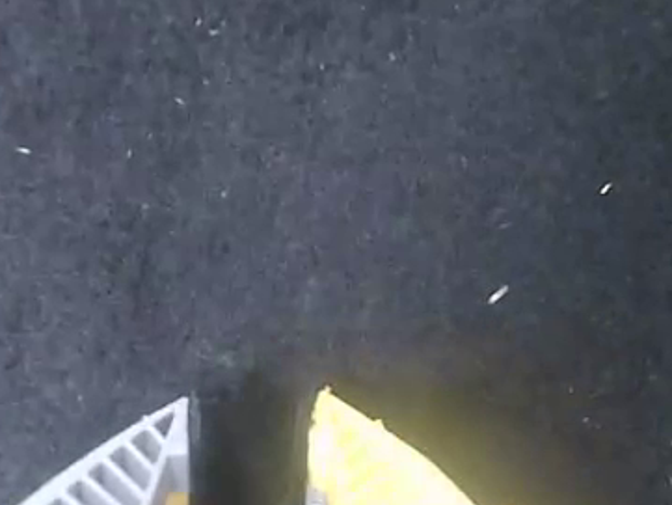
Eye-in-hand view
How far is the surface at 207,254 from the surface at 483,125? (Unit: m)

0.049

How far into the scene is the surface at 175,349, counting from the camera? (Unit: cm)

13.0

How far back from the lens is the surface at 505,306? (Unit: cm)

13.7

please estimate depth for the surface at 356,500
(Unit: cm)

10.1

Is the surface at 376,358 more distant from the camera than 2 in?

Yes

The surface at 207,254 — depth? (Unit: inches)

5.2

